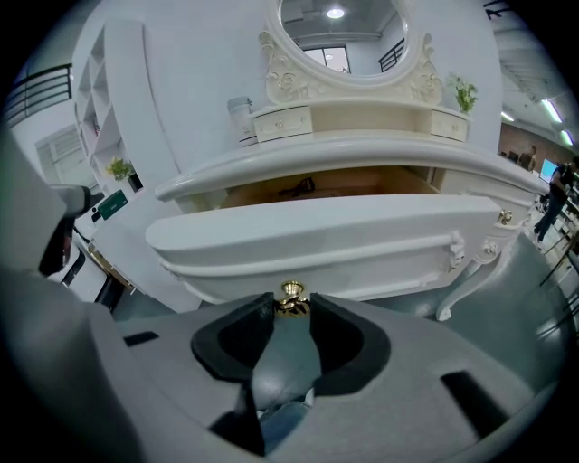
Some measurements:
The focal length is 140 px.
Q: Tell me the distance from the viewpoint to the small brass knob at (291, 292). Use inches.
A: 4.3 in.
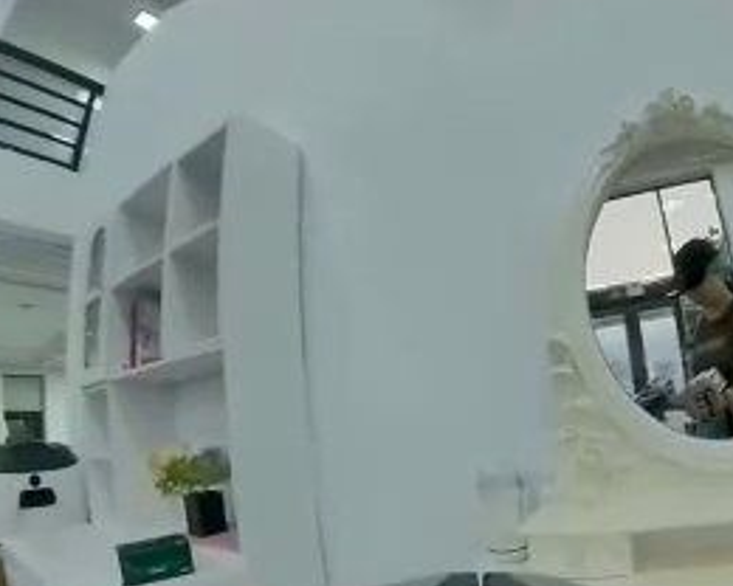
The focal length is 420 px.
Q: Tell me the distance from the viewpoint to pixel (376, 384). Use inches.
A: 40.2 in.
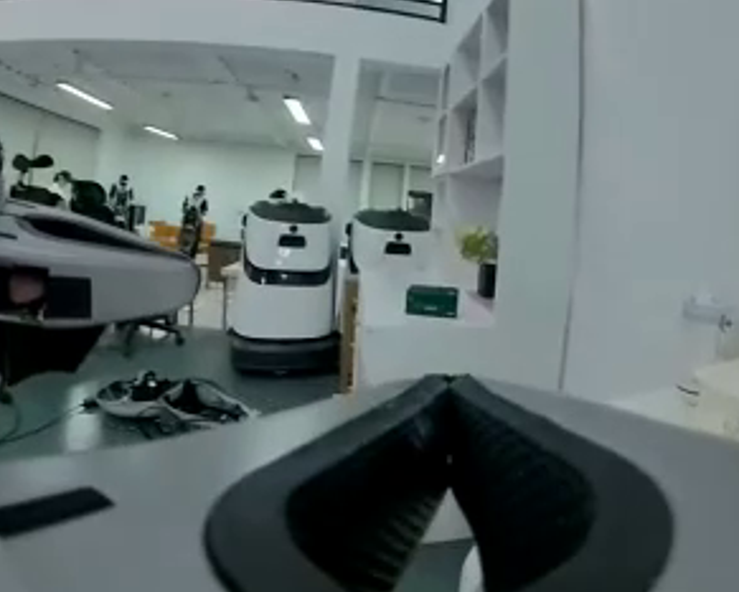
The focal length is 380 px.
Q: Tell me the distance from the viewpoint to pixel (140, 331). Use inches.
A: 114.5 in.
